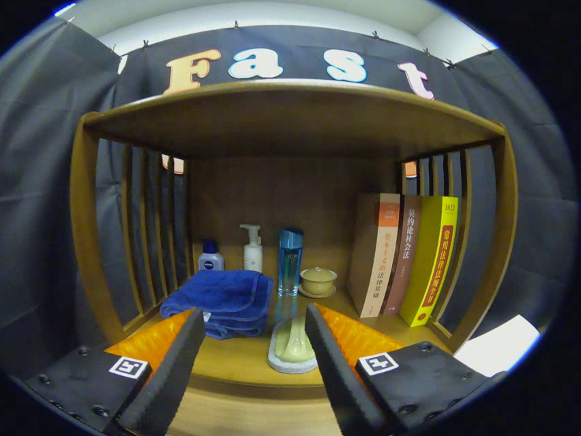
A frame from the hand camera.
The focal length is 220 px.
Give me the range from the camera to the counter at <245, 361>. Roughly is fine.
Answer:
26 cm
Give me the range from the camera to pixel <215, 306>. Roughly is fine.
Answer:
33 cm
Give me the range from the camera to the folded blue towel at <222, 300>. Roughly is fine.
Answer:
35 cm
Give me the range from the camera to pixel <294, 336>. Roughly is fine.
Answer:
27 cm
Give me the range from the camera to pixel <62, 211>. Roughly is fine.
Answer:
55 cm
